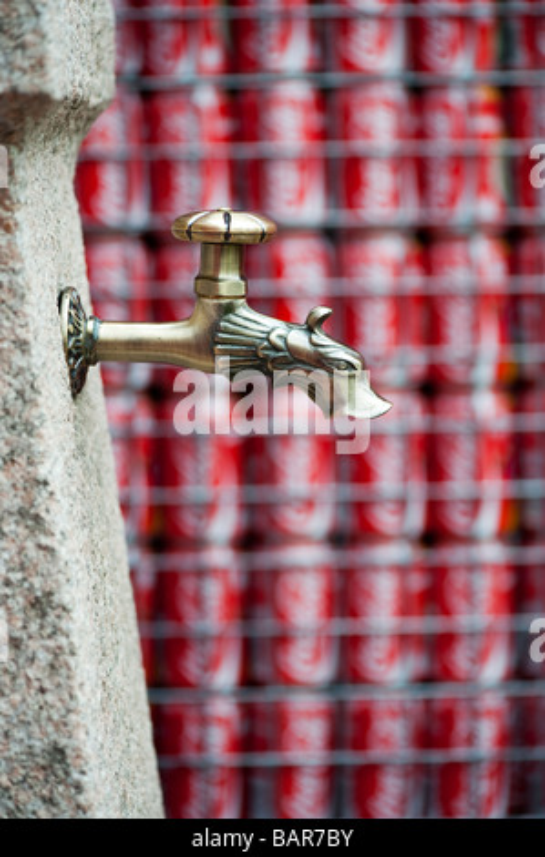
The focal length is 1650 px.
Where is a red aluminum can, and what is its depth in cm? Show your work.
Pixel: (385, 305)
Edges: (374, 236), (401, 387)
Span in the image = √((401 - 374)² + (387 - 236)²) = 153 px
Physical span ≈ 12.0 cm
Distance = focal length · physical span / span in the image = 1650 · 12.0 / 153 = 129.4 cm
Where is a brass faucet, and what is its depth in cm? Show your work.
Pixel: (225, 329)
Edges: (64, 292), (363, 361)
Span in the image = √((363 - 64)² + (361 - 292)²) = 307 px
Physical span ≈ 14.7 cm
Distance = focal length · physical span / span in the image = 1650 · 14.7 / 307 = 79.0 cm
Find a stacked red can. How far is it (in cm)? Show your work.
Pixel: (115, 166)
Edges: (108, 227), (123, 90)
Span in the image = √((123 - 108)² + (227 - 90)²) = 138 px
Physical span ≈ 10.6 cm
Distance = focal length · physical span / span in the image = 1650 · 10.6 / 138 = 126.7 cm
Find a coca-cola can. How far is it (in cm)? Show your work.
Pixel: (292, 471)
Edges: (288, 387), (294, 540)
Span in the image = √((294 - 288)² + (540 - 387)²) = 153 px
Physical span ≈ 12.1 cm
Distance = focal length · physical span / span in the image = 1650 · 12.1 / 153 = 130.5 cm
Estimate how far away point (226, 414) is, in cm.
128.5
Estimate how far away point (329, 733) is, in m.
1.328
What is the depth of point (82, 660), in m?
0.767
